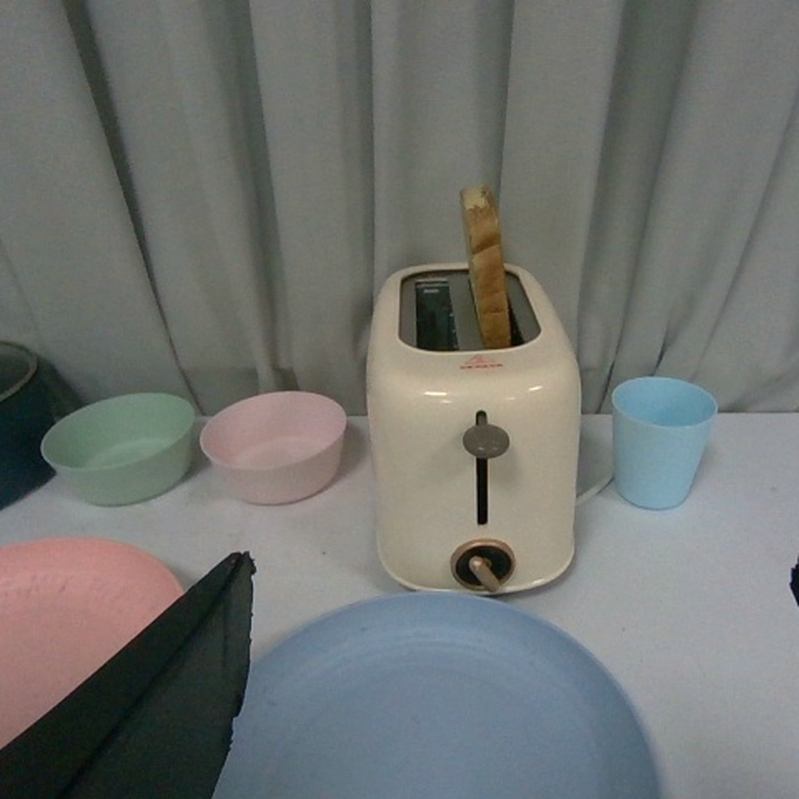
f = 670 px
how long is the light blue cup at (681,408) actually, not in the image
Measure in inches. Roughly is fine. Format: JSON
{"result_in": 4}
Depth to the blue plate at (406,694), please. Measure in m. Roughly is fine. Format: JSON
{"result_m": 0.37}
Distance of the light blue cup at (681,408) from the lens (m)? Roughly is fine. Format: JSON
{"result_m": 0.51}
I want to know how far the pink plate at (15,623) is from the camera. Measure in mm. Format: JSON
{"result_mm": 416}
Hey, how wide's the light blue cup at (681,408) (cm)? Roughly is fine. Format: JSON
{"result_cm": 6}
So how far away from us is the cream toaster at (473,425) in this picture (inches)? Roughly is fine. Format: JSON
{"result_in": 14}
